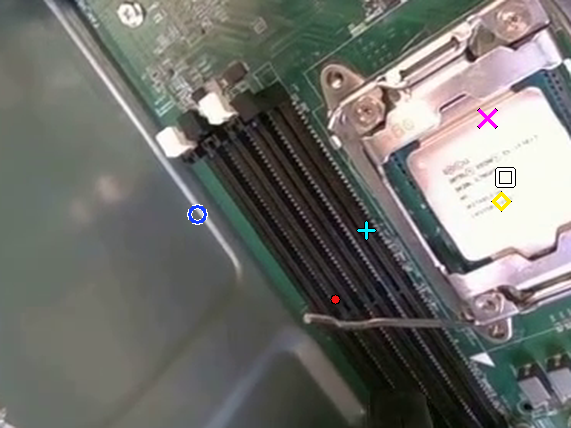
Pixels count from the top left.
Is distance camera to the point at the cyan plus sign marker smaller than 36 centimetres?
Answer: Yes
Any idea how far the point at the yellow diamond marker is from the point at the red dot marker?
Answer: 7.0 centimetres
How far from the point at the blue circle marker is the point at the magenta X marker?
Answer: 10.1 centimetres
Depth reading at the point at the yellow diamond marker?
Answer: 16.3 centimetres
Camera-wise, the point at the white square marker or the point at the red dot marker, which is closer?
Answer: The point at the white square marker
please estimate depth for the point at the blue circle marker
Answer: 20.8 centimetres
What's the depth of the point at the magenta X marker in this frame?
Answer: 15.6 centimetres
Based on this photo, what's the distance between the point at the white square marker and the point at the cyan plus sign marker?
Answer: 4.8 centimetres
